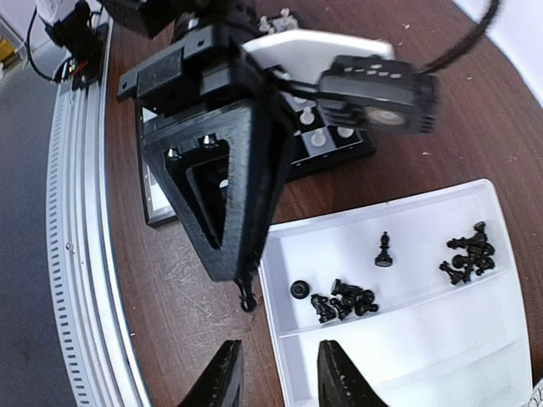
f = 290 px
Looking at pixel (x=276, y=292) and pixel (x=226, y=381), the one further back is pixel (x=276, y=292).
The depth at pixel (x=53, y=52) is 489 mm.
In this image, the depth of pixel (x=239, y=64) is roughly 108 mm.
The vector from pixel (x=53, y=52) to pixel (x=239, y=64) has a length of 719 mm.
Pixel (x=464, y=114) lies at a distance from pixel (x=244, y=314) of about 387 mm.
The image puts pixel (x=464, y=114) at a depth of 332 mm.
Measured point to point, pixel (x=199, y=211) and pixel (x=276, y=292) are 182 mm apart.
